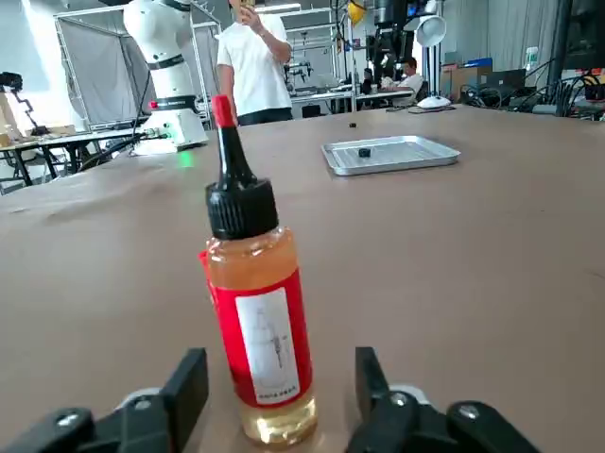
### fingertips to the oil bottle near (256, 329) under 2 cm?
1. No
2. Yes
1

